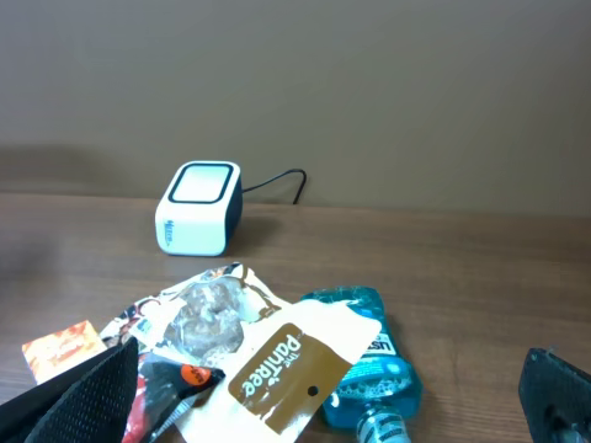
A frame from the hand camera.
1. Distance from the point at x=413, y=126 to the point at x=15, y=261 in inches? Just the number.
21.4
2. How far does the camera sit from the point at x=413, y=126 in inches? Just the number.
21.8
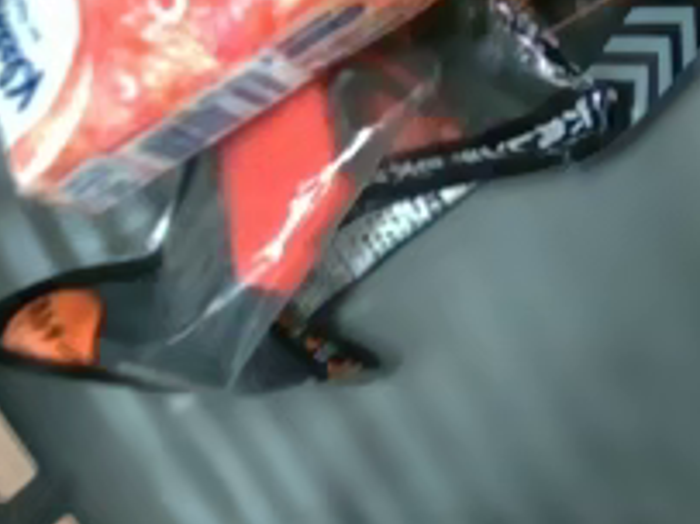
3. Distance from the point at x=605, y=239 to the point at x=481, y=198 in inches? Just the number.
1.0
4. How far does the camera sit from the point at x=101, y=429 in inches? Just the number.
9.5
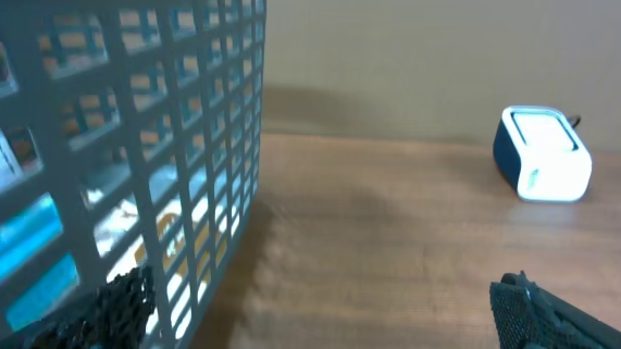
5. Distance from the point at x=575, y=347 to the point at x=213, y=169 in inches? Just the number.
8.7
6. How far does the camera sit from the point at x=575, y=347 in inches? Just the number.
2.5
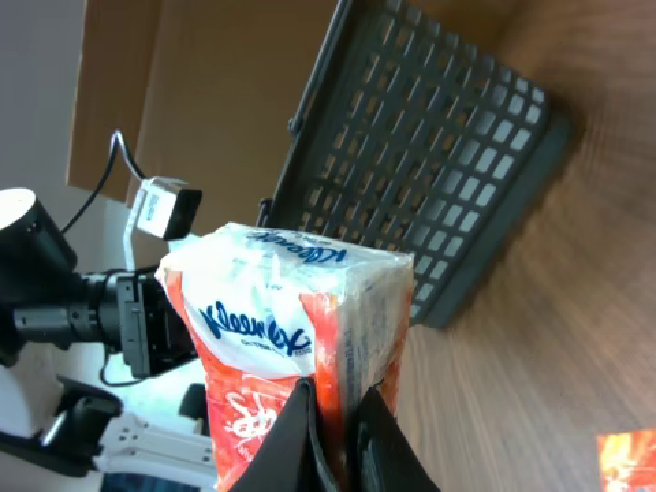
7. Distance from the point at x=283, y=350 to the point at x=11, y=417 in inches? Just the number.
19.7
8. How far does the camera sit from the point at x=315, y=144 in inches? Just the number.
18.1
